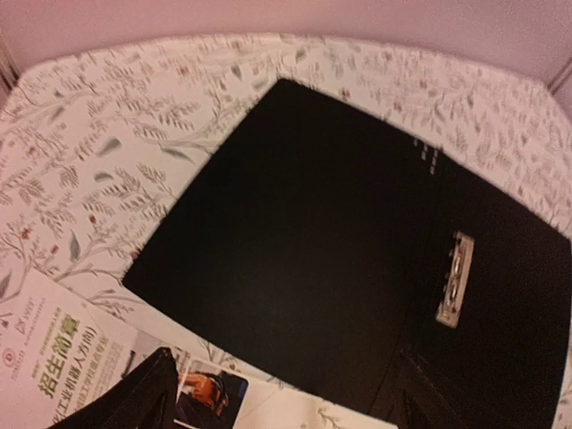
Query: quick one: does the black folder move right or left to get to the metal clip?
[A] right
[B] left
Result: A
Query: Is advancing the gripper 3 in enough to take its fingertips past the black folder?
[A] No
[B] Yes
Result: A
